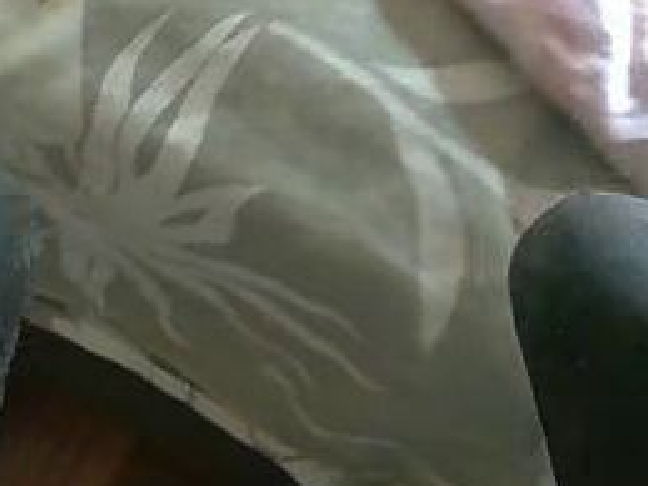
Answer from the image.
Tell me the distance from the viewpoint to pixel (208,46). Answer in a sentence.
The depth is 0.278 metres.
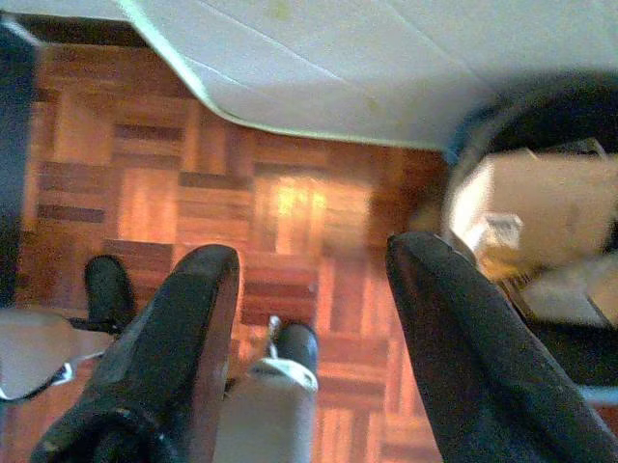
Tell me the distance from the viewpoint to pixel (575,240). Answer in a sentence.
The depth is 0.470 metres.
